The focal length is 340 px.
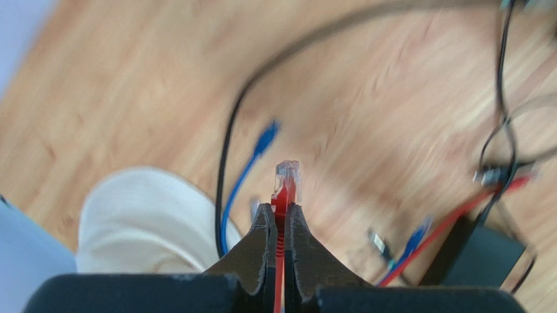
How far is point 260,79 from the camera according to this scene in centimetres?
36.8

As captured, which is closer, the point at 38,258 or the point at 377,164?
the point at 377,164

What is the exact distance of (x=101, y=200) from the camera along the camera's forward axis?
16.07 inches

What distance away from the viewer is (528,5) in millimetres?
323

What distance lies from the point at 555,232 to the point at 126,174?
1.593 feet

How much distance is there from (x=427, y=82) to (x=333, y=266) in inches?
12.49

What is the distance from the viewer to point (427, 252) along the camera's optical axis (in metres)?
0.377

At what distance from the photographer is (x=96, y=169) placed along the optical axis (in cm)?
41.2

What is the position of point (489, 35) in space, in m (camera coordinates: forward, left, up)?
(0.332, -0.208, 0.119)

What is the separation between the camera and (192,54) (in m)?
0.373

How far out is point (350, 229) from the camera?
1.259ft

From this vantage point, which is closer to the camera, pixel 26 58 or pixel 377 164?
pixel 377 164

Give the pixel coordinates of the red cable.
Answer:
(280, 248)

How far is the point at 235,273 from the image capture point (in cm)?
7.5

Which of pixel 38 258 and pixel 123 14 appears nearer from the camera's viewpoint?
pixel 123 14

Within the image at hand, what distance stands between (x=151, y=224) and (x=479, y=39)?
0.401 metres

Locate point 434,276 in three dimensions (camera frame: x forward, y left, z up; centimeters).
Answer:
(36.4, -17.2, -13.3)

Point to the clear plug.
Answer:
[288,176]

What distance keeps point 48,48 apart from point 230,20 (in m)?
0.216
